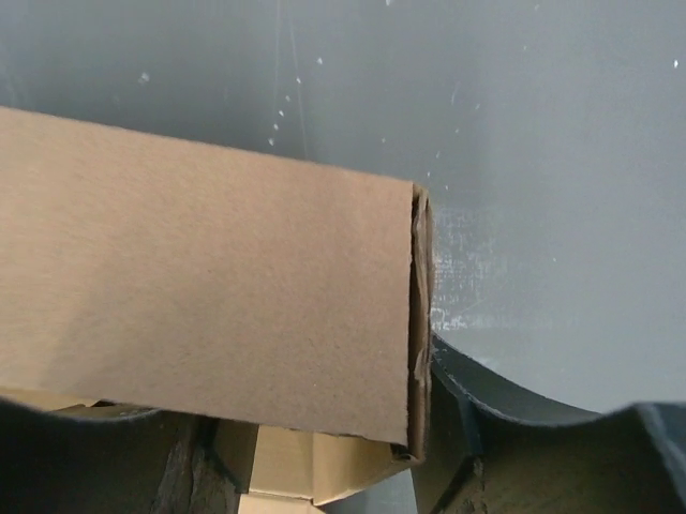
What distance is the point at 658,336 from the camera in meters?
0.254

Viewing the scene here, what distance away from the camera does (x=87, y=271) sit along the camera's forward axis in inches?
2.71

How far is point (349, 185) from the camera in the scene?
7.8 centimetres

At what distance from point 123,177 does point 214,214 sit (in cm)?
1.8

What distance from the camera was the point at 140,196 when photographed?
0.074m

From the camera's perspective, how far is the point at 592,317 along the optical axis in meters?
0.252

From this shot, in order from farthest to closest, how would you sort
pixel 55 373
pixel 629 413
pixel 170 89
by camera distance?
pixel 170 89
pixel 55 373
pixel 629 413

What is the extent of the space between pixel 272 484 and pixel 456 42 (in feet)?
0.883

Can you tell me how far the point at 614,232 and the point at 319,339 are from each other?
0.807ft

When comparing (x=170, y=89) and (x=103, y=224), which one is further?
(x=170, y=89)

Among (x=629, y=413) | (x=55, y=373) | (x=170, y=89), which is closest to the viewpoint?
(x=629, y=413)

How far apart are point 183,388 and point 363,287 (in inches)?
1.29

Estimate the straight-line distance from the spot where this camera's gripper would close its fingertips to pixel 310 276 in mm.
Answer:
79

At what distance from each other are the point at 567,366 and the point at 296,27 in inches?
10.06

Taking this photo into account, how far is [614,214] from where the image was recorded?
0.247 metres

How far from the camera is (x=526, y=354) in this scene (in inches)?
9.98

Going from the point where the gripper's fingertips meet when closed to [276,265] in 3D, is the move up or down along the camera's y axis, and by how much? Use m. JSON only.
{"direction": "up", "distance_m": 0.019}

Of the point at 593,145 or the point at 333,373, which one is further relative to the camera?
the point at 593,145

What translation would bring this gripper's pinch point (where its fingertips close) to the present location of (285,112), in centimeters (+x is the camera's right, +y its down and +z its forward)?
(-2.9, -10.4, 8.8)

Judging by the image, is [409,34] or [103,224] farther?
[409,34]

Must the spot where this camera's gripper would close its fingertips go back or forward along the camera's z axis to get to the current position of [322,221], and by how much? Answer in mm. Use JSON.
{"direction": "back", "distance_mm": 74}

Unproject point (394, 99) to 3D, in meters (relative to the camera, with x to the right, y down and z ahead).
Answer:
(0.030, -0.092, 0.238)

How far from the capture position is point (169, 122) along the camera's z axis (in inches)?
9.26

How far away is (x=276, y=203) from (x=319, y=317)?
0.022 metres

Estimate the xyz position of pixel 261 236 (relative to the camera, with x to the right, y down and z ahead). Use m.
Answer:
(-0.014, -0.004, 0.073)

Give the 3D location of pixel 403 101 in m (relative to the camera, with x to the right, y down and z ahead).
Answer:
(0.034, -0.091, 0.238)

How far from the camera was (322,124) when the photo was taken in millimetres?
238
